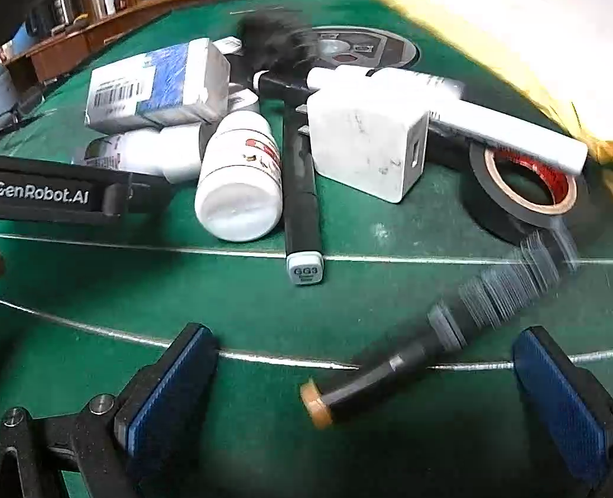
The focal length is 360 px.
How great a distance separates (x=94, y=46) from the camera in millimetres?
1256

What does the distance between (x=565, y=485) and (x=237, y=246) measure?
14.6cm

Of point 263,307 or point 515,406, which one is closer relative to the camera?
point 515,406

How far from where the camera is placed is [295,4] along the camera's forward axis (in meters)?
0.51

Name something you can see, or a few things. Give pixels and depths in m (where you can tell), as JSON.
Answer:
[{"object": "red-cored tape roll", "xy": [529, 192]}, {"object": "grey marker", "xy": [301, 198], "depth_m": 0.143}, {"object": "white bottle", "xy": [242, 174], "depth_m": 0.132}, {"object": "white charger", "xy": [369, 145], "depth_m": 0.143}]

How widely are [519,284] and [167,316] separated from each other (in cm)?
12.8

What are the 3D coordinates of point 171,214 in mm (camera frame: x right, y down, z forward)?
(-66, -16, 169)

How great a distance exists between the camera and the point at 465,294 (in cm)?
11.6

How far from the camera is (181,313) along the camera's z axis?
130 millimetres

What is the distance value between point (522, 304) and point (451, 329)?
0.03 meters

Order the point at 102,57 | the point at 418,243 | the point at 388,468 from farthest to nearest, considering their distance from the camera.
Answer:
the point at 102,57, the point at 418,243, the point at 388,468

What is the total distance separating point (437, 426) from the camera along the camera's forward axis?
92 mm

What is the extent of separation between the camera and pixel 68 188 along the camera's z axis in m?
0.10

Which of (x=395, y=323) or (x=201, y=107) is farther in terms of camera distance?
(x=201, y=107)

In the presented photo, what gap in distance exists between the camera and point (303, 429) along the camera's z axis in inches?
3.83

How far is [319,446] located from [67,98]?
1.496 feet

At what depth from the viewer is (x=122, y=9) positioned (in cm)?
122.4

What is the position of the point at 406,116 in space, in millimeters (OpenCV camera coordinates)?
(37, -50, 127)
